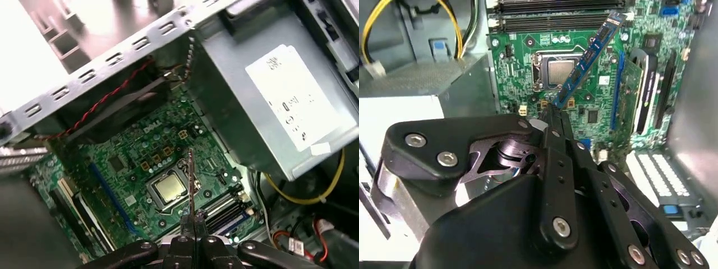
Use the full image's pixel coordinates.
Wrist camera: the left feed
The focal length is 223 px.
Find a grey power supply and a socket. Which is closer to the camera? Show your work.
Grey power supply: at (269, 95), depth ≈ 17.3 cm
Socket: at (167, 188), depth ≈ 30.4 cm
Depths: 17.3 < 30.4
Closer: grey power supply
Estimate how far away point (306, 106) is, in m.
0.174
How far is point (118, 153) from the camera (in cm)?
30.9
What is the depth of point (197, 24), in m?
0.160
